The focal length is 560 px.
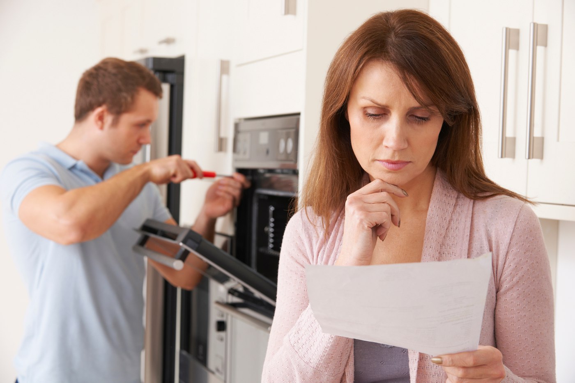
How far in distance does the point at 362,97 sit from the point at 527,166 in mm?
441

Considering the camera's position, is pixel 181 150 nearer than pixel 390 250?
No

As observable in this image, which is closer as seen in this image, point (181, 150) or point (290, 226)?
point (290, 226)

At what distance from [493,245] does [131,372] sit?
4.11 feet

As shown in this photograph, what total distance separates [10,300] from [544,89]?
118 inches

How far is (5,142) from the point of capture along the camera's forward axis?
295 cm

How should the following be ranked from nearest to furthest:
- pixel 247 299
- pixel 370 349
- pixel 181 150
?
pixel 370 349
pixel 247 299
pixel 181 150

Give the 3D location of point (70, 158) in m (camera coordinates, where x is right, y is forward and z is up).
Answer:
(-0.63, 1.63, 0.10)

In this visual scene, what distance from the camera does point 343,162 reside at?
3.20 feet

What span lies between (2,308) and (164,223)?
2.10m

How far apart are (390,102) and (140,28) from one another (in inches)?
68.4

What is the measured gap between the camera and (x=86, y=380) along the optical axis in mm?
1595

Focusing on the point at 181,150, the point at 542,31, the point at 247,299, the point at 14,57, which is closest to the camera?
the point at 542,31

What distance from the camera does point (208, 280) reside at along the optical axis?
5.91ft

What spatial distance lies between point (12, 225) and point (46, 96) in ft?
5.50

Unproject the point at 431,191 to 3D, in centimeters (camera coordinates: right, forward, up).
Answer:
(24, 92, 0)

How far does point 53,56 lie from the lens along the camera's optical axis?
9.94 ft

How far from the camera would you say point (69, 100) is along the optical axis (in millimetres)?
3084

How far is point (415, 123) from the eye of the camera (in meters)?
0.81

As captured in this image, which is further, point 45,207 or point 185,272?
point 185,272

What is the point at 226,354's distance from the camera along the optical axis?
1.64 meters

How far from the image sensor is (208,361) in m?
1.77

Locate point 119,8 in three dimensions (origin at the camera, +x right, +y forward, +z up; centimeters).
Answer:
(-76, 251, 83)
